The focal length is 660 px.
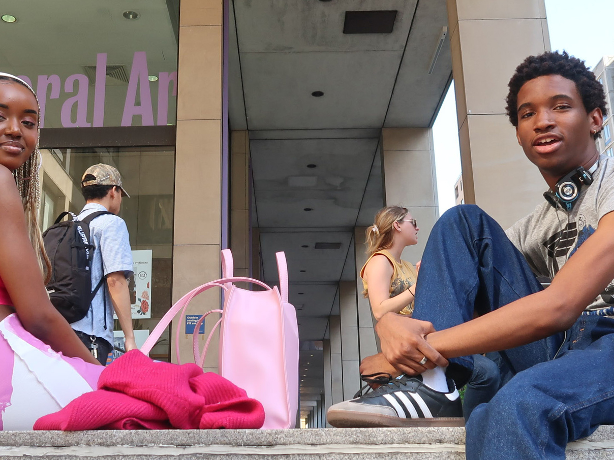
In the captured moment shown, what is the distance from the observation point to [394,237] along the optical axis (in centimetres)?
495

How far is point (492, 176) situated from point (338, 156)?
831 cm

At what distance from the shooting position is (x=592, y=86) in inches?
82.9

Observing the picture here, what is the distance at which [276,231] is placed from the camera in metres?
18.3

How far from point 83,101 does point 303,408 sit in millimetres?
54489

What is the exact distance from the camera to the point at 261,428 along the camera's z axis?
152cm

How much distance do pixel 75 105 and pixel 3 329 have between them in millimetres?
5666

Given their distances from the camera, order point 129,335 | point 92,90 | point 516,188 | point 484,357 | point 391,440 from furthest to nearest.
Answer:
point 92,90
point 516,188
point 129,335
point 484,357
point 391,440

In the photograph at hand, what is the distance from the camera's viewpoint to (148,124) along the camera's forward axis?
22.2 ft

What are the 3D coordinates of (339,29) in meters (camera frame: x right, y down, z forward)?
(0.44, -2.78, 9.22)

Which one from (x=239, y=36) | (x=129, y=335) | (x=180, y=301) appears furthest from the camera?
(x=239, y=36)

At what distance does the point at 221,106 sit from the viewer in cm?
689

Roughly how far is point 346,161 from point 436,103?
270 centimetres

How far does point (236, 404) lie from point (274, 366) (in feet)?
1.61

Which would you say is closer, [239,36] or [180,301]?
[180,301]

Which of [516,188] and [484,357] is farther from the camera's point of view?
[516,188]

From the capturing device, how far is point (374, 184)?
15.0 m

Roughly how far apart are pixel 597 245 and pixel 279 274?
0.96m

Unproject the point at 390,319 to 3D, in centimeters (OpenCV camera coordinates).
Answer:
(20, 22, 166)

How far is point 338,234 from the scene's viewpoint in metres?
18.5

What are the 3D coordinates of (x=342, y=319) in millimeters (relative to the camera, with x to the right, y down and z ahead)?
(1124, 2827, 21145)

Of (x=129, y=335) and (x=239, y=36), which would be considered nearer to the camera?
(x=129, y=335)

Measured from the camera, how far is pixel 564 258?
2.02 meters
